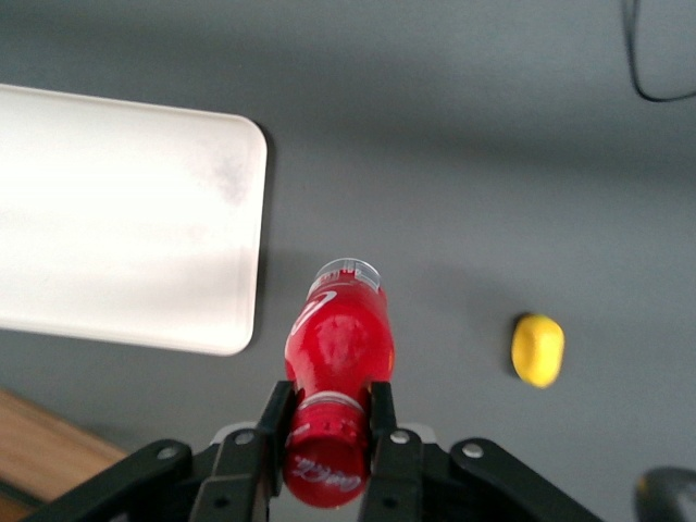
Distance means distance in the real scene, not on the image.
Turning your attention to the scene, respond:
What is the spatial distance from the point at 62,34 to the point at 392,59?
1.099 feet

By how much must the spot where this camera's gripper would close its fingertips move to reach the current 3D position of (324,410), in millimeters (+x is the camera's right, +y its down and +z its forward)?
(1, -9, -31)

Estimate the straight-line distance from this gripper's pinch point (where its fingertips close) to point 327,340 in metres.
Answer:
0.025

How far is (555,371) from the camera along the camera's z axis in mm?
463

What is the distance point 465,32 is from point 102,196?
0.423 metres

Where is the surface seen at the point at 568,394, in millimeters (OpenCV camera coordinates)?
(266, 165, 515)

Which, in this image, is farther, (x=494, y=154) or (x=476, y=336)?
(x=476, y=336)

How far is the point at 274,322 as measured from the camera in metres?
0.492

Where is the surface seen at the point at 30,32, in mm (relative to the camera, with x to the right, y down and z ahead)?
(-325, -232, 420)

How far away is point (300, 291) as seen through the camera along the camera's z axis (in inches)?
19.04

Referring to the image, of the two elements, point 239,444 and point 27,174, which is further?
point 27,174

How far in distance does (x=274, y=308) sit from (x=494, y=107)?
327mm

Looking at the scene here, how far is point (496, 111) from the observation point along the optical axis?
440 millimetres

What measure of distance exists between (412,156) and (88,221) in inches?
14.39

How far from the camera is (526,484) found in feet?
0.289

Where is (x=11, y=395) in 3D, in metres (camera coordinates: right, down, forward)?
(-0.421, 0.165, 0.512)

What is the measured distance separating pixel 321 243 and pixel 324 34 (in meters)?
0.215

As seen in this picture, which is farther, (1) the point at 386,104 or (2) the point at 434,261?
(2) the point at 434,261

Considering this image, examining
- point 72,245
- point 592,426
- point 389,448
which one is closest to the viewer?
point 389,448

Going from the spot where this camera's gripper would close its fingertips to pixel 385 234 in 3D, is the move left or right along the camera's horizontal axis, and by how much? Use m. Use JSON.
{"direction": "right", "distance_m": 0.046}

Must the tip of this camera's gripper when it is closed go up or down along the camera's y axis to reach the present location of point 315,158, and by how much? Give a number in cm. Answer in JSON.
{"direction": "up", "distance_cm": 16.4}

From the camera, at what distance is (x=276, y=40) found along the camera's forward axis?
0.423 m

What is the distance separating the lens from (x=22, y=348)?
498 mm

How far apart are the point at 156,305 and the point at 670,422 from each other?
650mm

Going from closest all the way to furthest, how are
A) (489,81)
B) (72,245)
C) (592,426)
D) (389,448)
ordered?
(389,448) → (489,81) → (72,245) → (592,426)

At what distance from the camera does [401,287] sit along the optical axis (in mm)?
483

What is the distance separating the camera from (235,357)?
0.502m
